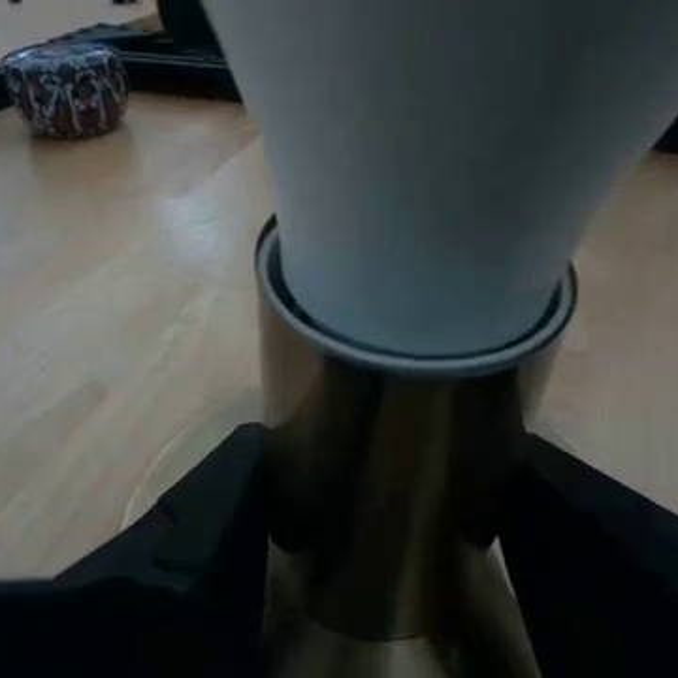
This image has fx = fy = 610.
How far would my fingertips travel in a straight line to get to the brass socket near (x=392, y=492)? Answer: 3.6 cm
